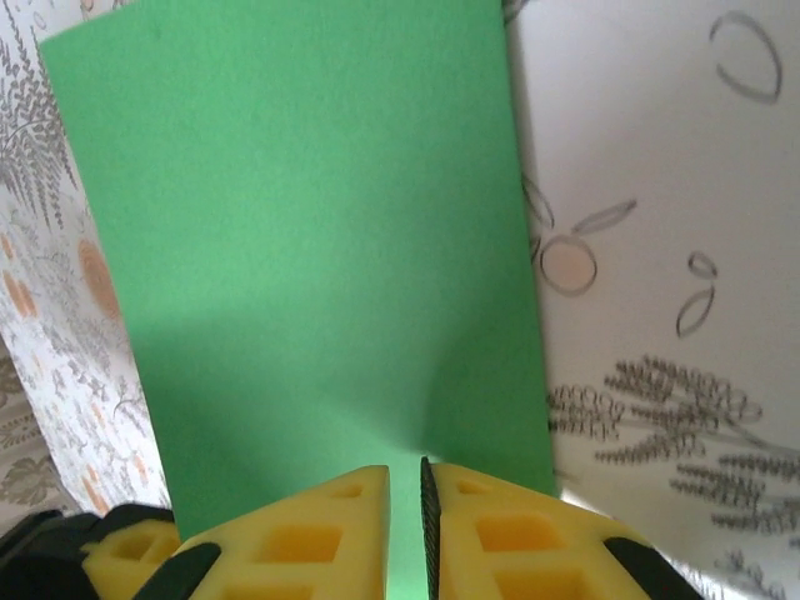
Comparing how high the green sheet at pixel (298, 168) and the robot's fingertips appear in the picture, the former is higher.
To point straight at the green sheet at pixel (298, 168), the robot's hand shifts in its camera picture up.
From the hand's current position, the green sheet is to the left.
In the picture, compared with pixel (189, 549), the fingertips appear higher.
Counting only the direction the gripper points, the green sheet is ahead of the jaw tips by 1 inch.
